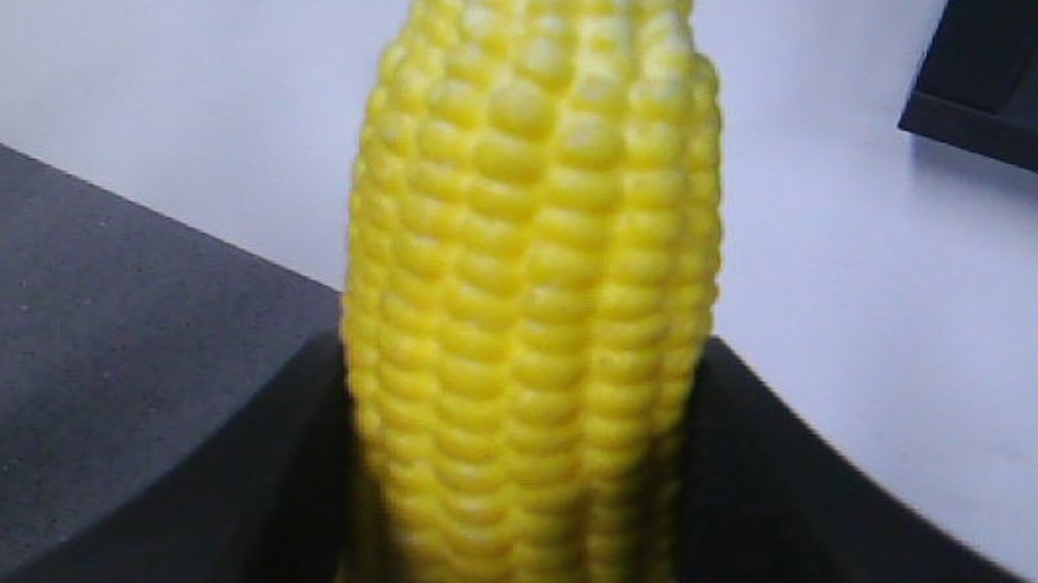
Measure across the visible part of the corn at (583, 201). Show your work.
True size ~ 3.8 cm
Opposite edges: (354, 184), (717, 211)
Apparent size = sqrt((717 - 354)**2 + (211 - 184)**2) = 364 px
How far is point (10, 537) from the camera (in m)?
0.572
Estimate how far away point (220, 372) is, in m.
0.695
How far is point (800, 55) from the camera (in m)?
0.534
